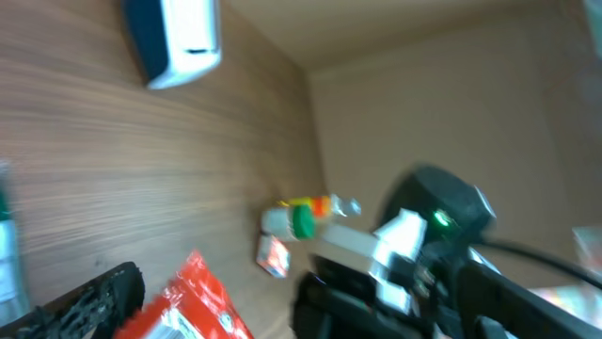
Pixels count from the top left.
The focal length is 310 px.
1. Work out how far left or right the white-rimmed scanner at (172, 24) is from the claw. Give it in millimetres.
Around 138 mm to the left.
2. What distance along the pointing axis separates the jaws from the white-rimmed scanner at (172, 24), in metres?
The white-rimmed scanner at (172, 24): 0.287 m.
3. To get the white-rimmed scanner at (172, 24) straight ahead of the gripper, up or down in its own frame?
It's up in the gripper's frame.
